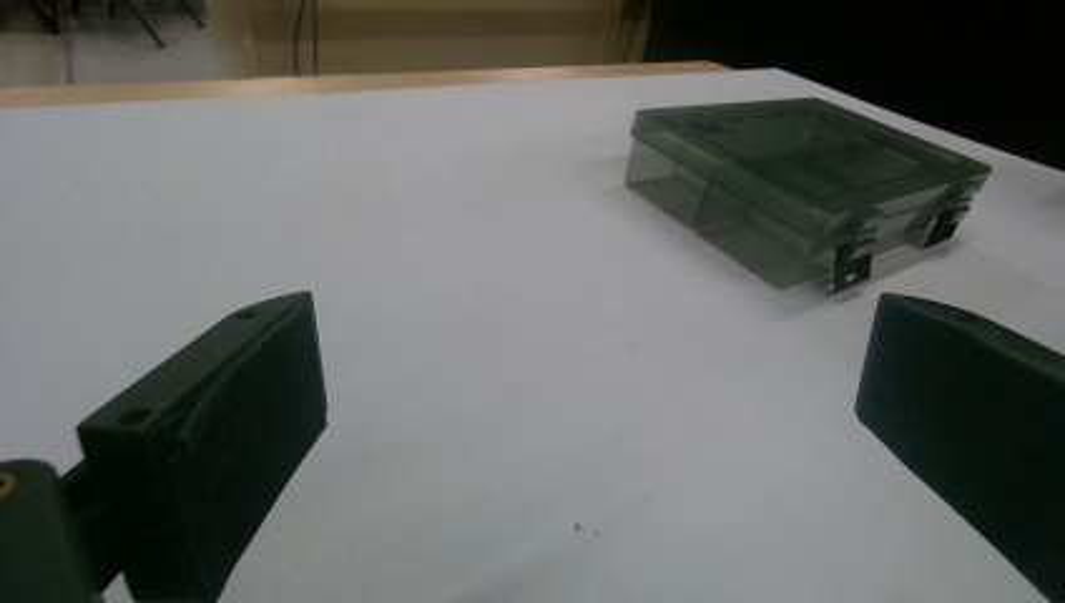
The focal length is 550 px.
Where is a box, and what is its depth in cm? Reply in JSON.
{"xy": [805, 177], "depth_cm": 29.4}
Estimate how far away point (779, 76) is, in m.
0.68
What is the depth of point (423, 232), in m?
0.27
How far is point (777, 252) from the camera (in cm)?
27.3
